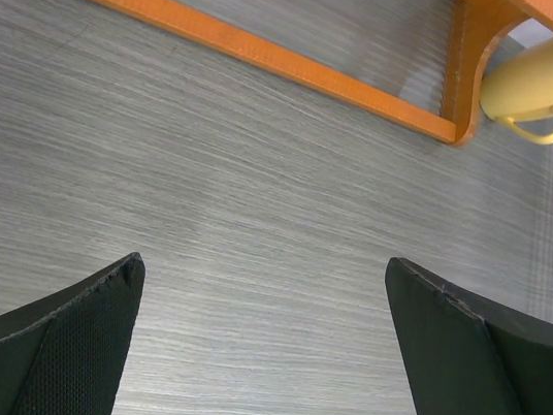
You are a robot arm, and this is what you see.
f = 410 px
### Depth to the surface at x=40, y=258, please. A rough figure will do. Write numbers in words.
two hundred seventy millimetres

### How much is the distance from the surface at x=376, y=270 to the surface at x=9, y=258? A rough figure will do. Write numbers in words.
three hundred two millimetres

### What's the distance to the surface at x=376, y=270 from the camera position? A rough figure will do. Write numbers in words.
three hundred ninety-two millimetres

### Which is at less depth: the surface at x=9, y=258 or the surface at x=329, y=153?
the surface at x=9, y=258

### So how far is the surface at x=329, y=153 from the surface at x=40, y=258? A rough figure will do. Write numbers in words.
two hundred forty-eight millimetres

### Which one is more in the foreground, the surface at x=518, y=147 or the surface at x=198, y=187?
the surface at x=198, y=187

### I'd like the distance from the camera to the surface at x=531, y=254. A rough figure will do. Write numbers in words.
five hundred one millimetres

